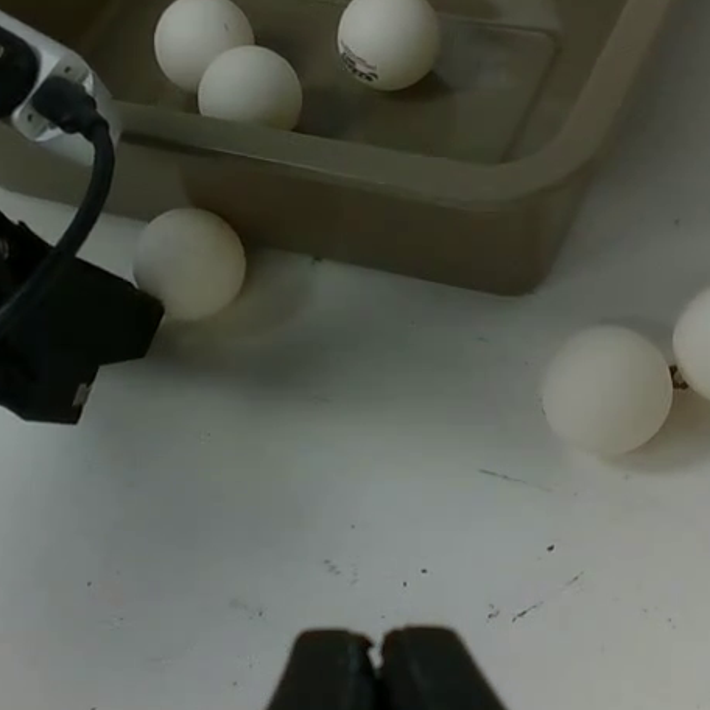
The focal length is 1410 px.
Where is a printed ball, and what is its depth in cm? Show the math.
Position in the image: (386, 35)
Edges: (337, 37), (441, 37)
Size in pixels = 441 − 337 = 104 px
True size ≈ 4.0 cm
Distance = focal length × true size / size in pixels = 1410 × 4.0 / 104 = 54.2 cm
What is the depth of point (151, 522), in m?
0.473
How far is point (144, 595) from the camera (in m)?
0.457
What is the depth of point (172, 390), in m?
0.505
